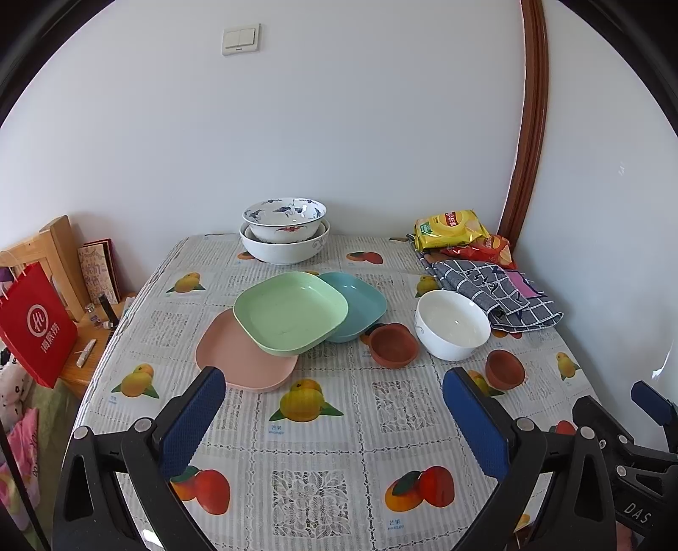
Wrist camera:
How far into the scene is the spot at [403, 243], counting from the camera, in centimeters?
about 66 cm

camera to the spot at [515, 187] distance pls
Give it in centimeters.
about 61 cm

Looking at this photo, what's the depth of the spot at [499, 157], in centimeters?
about 58 cm

How distant is the spot at [287, 252] from the spot at [403, 243], in centimeters?
about 33 cm

please estimate depth for the spot at [353, 423]
Give it in centimeters.
about 28 cm

At what distance from the camera does the spot at [387, 237] appear, in centimeters?
about 70 cm

